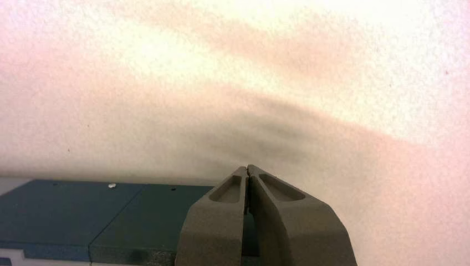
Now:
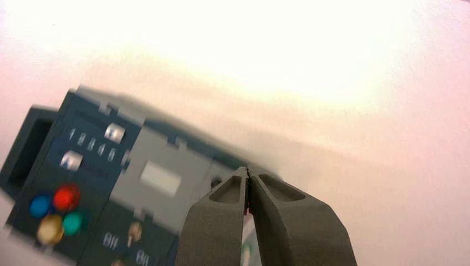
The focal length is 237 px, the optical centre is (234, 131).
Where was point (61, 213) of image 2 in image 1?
out of view
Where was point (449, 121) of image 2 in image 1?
out of view
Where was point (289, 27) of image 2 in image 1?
out of view
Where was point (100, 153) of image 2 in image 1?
out of view
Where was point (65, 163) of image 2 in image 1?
out of view
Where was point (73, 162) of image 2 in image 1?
out of view
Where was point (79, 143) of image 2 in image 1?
out of view
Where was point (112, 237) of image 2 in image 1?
out of view
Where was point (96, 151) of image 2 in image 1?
out of view
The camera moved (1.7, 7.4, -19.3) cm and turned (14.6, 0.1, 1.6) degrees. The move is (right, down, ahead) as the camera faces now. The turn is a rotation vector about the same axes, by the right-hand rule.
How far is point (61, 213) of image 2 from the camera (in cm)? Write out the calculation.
Match in image 1: out of view, so can't triangulate
Depth by eye ≈ 30.1 cm
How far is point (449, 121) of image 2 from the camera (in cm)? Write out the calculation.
Match in image 1: out of view, so can't triangulate
Depth by eye ≈ 38.2 cm
